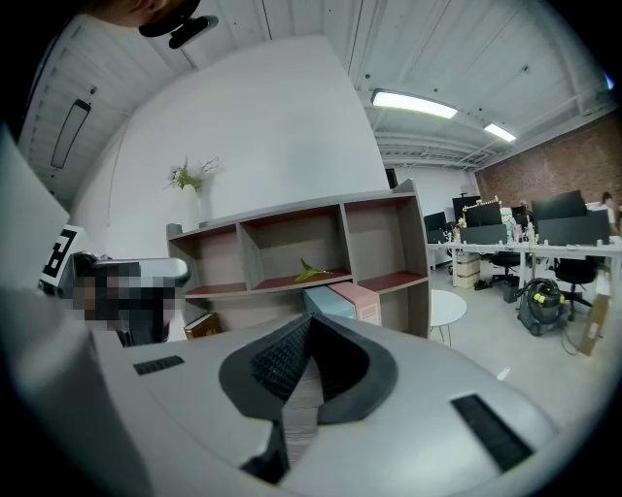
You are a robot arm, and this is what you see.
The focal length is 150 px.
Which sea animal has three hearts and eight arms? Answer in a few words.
The octopus
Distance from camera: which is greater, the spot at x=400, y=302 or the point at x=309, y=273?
spot at x=400, y=302
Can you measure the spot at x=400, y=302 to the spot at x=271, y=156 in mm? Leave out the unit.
799
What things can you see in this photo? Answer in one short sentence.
There is a gripper, a shelf unit, a vase of flowers, a round white table, desks with monitors, office chairs and ceiling lights.
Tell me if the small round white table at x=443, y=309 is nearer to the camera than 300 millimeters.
no
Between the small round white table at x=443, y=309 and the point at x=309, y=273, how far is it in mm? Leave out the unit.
843
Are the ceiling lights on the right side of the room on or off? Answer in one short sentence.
The ceiling lights on the right are on.
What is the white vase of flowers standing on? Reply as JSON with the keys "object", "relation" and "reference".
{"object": "white vase of flowers", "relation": "on", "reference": "shelf unit"}
